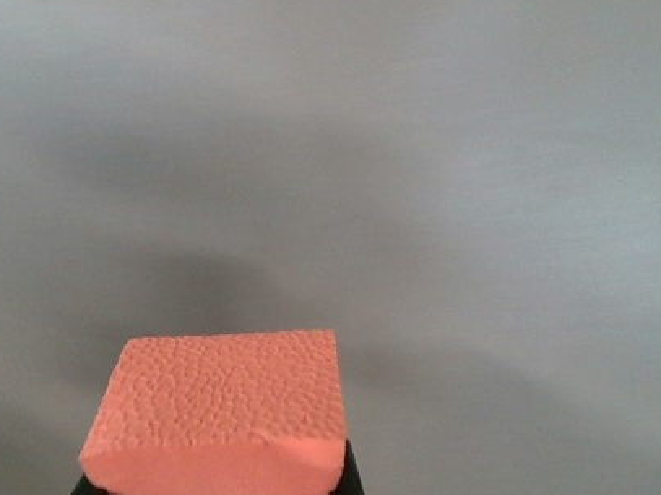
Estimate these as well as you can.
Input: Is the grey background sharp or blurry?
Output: Blurry
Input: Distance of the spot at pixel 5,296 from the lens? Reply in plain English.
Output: About 29.9 centimeters from the camera.
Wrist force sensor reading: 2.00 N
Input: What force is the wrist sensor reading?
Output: 2.00 N
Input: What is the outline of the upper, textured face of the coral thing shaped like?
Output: Roughly a trapezoid
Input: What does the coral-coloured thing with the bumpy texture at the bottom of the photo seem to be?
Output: It looks like a textured pad on the tip of the gripper's finger.
